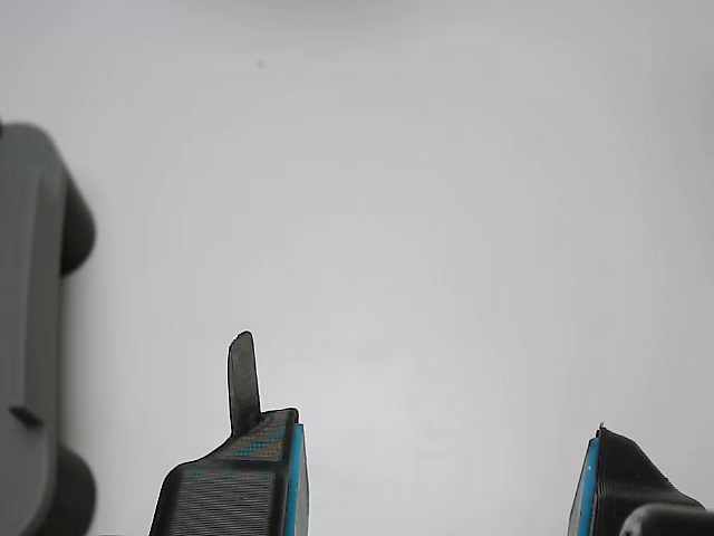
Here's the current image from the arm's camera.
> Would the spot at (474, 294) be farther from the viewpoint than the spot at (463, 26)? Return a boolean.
False
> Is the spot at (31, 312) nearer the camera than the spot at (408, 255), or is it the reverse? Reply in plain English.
The spot at (31, 312) is in front.
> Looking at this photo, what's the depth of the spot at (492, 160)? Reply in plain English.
Estimated at 34.1 cm.
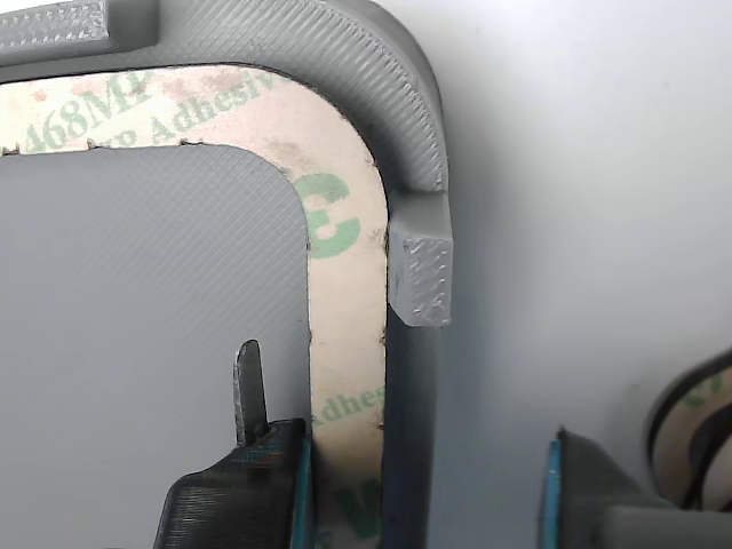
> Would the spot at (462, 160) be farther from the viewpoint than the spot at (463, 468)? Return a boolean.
False
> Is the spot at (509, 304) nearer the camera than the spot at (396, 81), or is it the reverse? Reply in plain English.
The spot at (396, 81) is in front.
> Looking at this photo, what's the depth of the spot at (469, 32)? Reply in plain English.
Estimated at 15.5 cm.
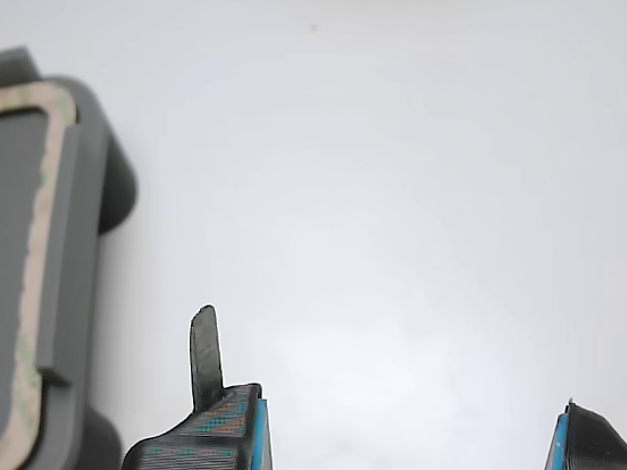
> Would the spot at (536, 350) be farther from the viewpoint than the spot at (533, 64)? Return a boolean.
False
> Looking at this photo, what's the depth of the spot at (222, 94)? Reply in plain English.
Estimated at 35.4 cm.
